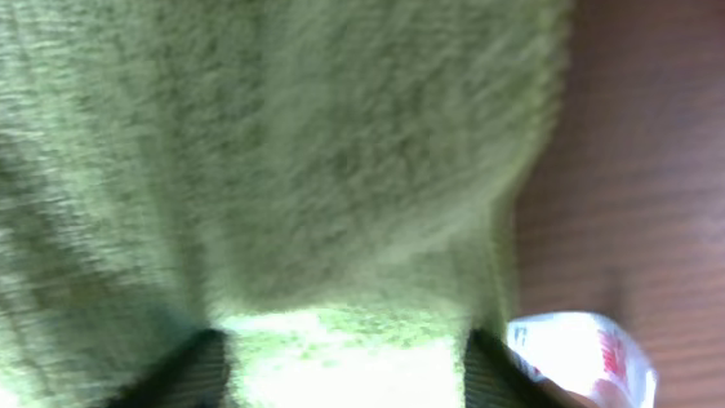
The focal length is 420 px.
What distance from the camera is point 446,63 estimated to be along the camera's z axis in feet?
0.23

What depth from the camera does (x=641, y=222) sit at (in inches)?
3.46

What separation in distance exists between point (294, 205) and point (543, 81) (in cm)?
4.8

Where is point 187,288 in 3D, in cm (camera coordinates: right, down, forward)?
(-3.6, 1.7, 8.4)

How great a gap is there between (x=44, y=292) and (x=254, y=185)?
1.98 inches

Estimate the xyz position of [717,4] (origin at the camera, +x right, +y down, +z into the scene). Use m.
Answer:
(0.058, -0.032, 0.071)

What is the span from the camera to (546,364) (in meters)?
0.10

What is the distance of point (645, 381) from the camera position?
0.344ft

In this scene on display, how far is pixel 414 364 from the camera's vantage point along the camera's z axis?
9.7 centimetres

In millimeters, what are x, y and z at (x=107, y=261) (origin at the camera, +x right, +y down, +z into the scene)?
(-50, 11, 80)

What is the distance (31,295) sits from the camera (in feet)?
0.27

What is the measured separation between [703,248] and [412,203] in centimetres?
6.6

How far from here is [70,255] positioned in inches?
3.10

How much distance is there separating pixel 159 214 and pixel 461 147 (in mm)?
57

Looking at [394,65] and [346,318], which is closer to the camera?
[394,65]

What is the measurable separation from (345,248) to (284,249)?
0.01m

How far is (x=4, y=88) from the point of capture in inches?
2.59

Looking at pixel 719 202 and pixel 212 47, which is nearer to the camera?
pixel 212 47

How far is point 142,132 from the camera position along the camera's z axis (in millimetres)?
70

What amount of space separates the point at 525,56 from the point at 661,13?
23mm
